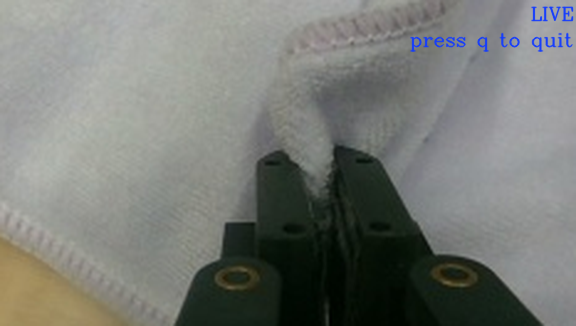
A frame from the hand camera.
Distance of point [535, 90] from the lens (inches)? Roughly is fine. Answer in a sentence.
Measured from the camera, point [535, 90] is 5 in away.
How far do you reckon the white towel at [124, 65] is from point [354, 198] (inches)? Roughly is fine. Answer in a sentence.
distance from the white towel at [124, 65] to point [354, 198] is roughly 3 in
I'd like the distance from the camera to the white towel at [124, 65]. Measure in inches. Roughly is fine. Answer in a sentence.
The camera is separated from the white towel at [124, 65] by 5 in.
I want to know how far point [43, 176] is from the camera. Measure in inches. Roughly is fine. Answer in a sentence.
From the viewpoint of this photo, point [43, 176] is 5 in away.
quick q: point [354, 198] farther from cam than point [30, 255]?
No.
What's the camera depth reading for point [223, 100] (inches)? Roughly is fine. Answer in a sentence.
Looking through the camera, point [223, 100] is about 5 in away.
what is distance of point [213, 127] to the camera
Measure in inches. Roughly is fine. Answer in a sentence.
From where the picture was taken, point [213, 127] is about 5 in away.
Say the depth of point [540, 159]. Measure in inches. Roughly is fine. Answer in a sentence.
As far as I can tell, point [540, 159] is 4 in from the camera.
